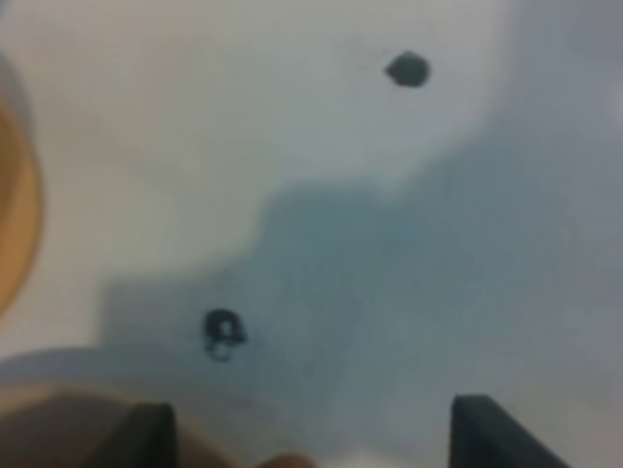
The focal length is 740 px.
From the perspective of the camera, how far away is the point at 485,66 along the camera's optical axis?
0.537 feet

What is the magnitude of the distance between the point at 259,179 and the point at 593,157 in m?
0.072

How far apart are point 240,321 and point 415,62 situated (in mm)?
68

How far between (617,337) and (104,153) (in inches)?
4.66

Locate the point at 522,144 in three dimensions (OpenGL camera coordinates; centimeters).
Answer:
(4.6, 1.9, -16.4)

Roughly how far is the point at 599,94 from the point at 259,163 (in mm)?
75

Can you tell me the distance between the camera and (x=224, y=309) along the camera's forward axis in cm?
16.2

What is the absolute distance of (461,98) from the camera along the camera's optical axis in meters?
0.163

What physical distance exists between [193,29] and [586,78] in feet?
0.280

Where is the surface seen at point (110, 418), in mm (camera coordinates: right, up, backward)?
(-43, -40, -159)

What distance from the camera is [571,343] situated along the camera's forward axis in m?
0.165

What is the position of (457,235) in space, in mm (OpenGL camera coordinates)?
(32, 0, -164)

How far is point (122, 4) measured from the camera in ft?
0.527

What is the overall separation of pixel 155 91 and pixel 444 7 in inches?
2.55

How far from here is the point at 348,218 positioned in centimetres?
16.3

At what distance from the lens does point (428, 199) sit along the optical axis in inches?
6.44

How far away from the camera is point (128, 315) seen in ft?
0.529

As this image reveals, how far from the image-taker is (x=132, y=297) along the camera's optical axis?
6.34 inches
